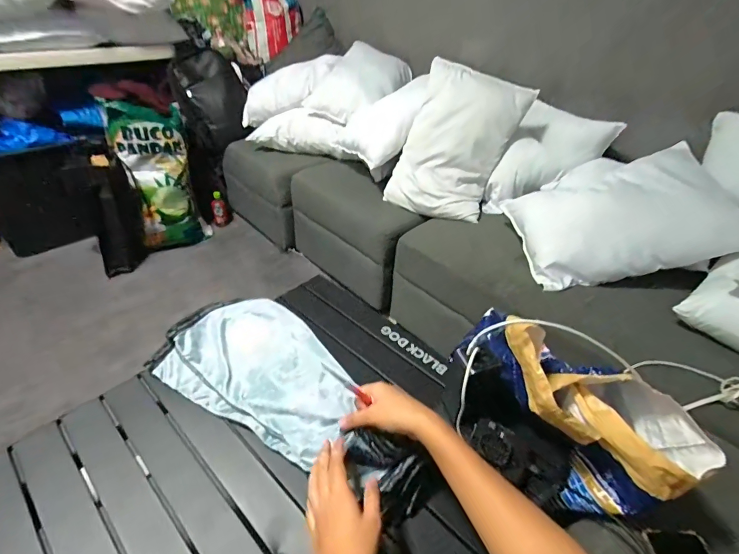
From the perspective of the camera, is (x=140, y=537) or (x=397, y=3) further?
(x=397, y=3)

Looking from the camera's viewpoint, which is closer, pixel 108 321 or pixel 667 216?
pixel 667 216

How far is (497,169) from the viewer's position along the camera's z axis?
3.958 ft

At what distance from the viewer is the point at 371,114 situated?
56.25 inches

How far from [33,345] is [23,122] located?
0.85 m

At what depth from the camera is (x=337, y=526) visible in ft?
1.21

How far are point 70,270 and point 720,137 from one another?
2314 mm

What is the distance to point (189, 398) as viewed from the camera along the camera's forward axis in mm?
603

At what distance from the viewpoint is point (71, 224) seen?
164.0 centimetres

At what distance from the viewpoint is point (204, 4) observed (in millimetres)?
1673

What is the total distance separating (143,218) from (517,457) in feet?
5.22

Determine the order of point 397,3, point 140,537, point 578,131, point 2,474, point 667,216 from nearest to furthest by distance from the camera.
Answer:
point 140,537, point 2,474, point 667,216, point 578,131, point 397,3

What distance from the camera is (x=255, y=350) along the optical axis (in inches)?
26.05

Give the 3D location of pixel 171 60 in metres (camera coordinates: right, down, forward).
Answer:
(-0.816, -0.893, 1.541)

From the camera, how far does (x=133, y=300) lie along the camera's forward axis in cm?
150.6

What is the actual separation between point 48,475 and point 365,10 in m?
2.08

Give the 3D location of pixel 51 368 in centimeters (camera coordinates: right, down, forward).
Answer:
(-99.2, 28.4, 116.4)

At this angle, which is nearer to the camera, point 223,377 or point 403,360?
point 223,377

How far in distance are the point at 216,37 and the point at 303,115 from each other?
0.69 m

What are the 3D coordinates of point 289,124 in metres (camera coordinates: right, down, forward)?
(-0.321, -0.613, 1.500)

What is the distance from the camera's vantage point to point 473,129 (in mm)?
1146

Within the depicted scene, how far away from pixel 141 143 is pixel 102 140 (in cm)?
25.3

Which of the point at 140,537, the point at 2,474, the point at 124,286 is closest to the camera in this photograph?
the point at 140,537
